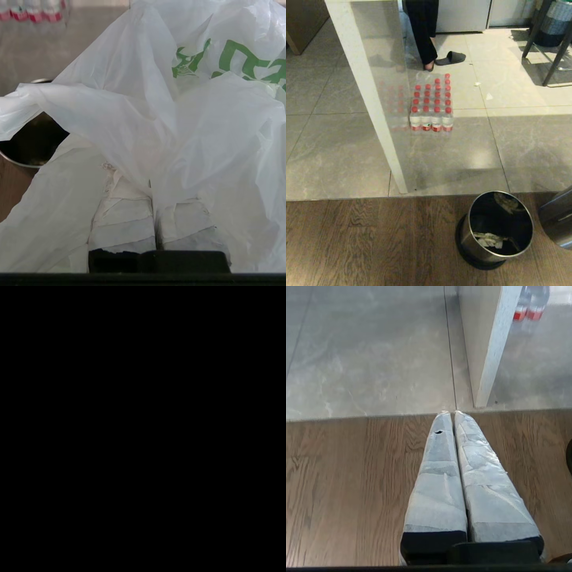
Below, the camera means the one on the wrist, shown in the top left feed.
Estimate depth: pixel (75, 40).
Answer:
About 98.1 centimetres.
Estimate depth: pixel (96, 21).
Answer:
About 103.3 centimetres.
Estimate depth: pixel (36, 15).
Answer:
About 90.7 centimetres.
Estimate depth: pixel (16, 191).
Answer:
About 70.2 centimetres.
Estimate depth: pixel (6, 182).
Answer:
About 71.2 centimetres.
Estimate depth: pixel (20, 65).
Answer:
About 91.1 centimetres.
